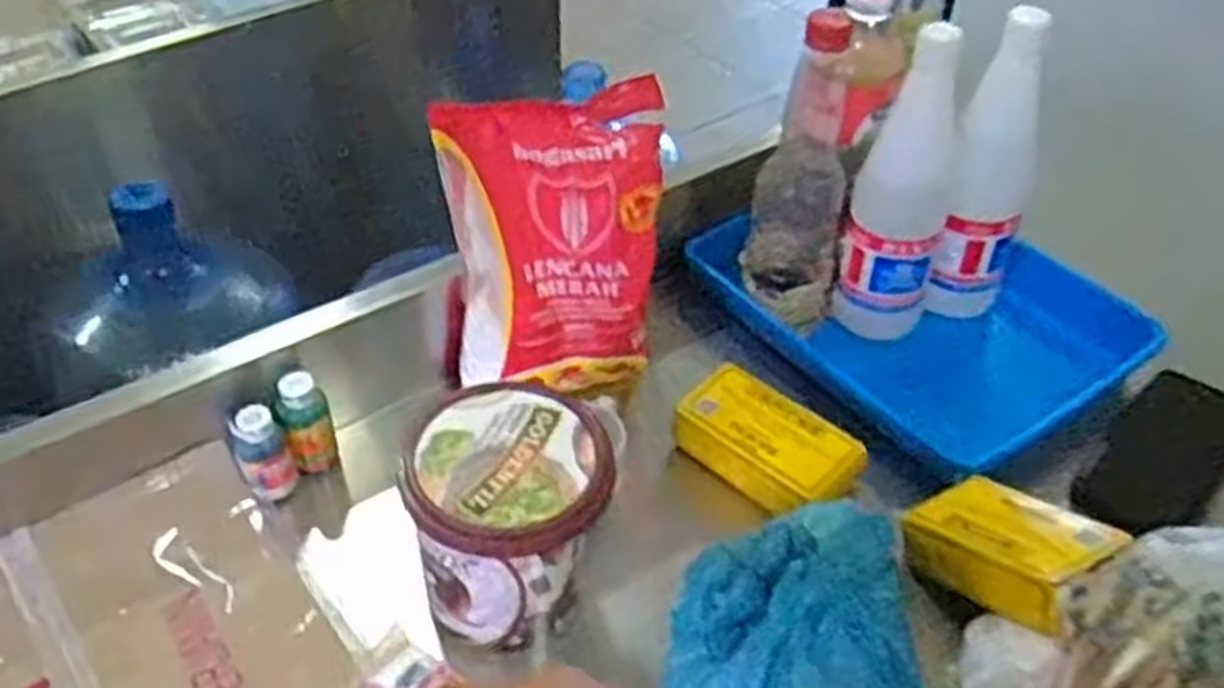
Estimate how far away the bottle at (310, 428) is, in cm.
72.3
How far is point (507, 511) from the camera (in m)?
0.57
